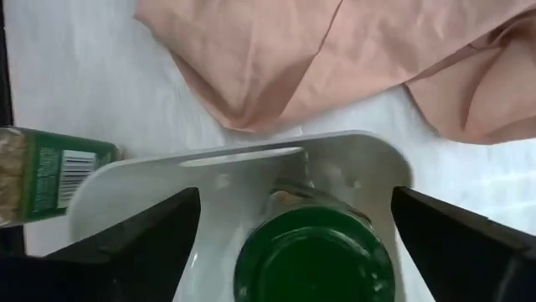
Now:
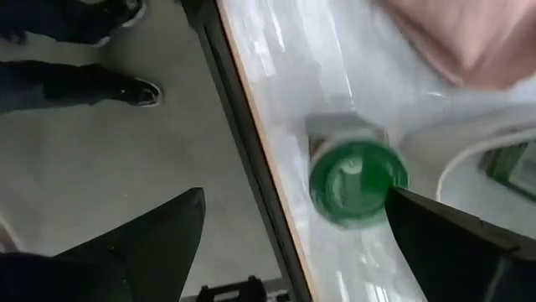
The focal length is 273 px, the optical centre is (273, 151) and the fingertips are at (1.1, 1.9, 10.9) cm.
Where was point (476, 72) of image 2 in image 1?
[243, 114]
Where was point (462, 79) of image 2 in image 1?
[229, 120]
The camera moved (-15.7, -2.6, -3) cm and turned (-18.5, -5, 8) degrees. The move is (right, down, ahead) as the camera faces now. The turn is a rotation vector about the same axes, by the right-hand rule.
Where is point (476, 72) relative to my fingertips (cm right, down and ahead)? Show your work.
Same point in image 1: (243, 114)
Lens distortion: small
Without the rotation = (243, 114) rotated by (18.5, 5, -8) degrees = (253, 21)
Parallax in x = 253 - 476 = -223 px
Pixels from centre = 253 - 273 = -20 px
Depth = (focal length * move right - pixels from centre * move ahead) / parallax = (273 * (-15.7) - (-20) * (-3)) / (-223) = (-4286.1 - 60) / (-223) = -4346.1 / (-223) = 19.5 cm
Right of the camera ≈ 14.8 cm
Down from the camera ≈ -5.7 cm
From the fingertips = (right, down, depth) - fingertips = (14.8, -5.7, 19.5) - (1.1, 1.9, 10.9) = (13.7, -7.6, 8.6) cm
Would closing now pinch that exact spot? no
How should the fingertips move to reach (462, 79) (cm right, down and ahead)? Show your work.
Same point in image 1: (229, 120)
Lens distortion: small
Without the rotation = (229, 120) rotated by (18.5, 5, -8) degrees = (240, 31)
Parallax in x = 240 - 462 = -222 px
Pixels from centre = 240 - 273 = -33 px
Depth = (focal length * move right - pixels from centre * move ahead) / parallax = (273 * (-15.7) - (-33) * (-3)) / (-222) = (-4286.1 - 99) / (-222) = -4385.1 / (-222) = 19.8 cm
Right of the camera ≈ 13.9 cm
Down from the camera ≈ -5.3 cm
From the fingertips = (right, down, depth) - fingertips = (13.9, -5.3, 19.8) - (1.1, 1.9, 10.9) = (12.8, -7.2, 8.9) cm
Would closing now pinch that exact spot? no
